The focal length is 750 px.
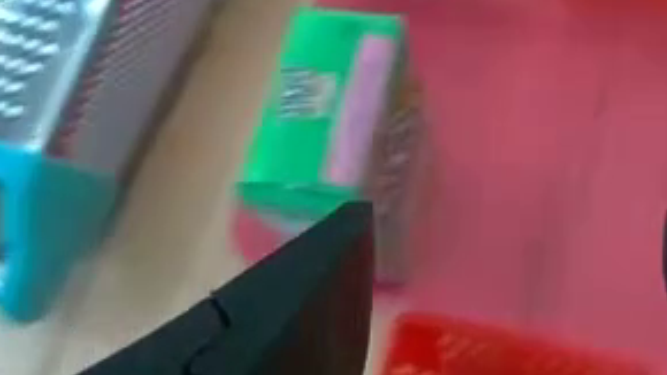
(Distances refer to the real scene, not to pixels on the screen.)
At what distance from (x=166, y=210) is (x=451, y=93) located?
0.507 feet

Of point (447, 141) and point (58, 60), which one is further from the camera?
point (447, 141)

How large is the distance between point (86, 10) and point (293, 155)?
0.142 meters

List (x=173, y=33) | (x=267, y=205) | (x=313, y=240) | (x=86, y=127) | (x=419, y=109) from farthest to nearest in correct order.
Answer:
(x=173, y=33)
(x=86, y=127)
(x=419, y=109)
(x=267, y=205)
(x=313, y=240)

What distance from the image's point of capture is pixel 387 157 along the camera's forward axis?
272 millimetres

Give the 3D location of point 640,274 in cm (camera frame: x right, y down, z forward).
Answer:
(14.0, 4.1, 32.8)

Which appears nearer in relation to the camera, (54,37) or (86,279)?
(54,37)

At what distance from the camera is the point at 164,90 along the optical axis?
1.361 ft

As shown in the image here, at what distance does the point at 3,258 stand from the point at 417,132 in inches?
7.37

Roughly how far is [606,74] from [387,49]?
6.36 inches

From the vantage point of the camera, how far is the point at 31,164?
0.326 metres

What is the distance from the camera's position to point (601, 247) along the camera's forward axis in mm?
336

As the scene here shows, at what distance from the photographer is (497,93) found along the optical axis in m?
0.371

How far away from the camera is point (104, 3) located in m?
0.333

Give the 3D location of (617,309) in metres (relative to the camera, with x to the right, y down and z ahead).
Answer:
(0.127, 0.055, 0.326)

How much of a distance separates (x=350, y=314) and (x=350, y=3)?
0.291 meters

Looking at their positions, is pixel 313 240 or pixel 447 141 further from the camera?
pixel 447 141

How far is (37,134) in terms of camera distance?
1.079 ft

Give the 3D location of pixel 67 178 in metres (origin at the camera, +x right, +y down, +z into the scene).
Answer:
(-0.112, -0.005, 0.342)

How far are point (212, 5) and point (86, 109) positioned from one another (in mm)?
114

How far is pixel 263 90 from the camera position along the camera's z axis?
0.402 meters

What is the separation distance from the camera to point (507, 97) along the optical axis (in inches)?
14.54

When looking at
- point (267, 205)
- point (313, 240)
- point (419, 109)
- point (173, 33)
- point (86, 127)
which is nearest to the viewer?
point (313, 240)
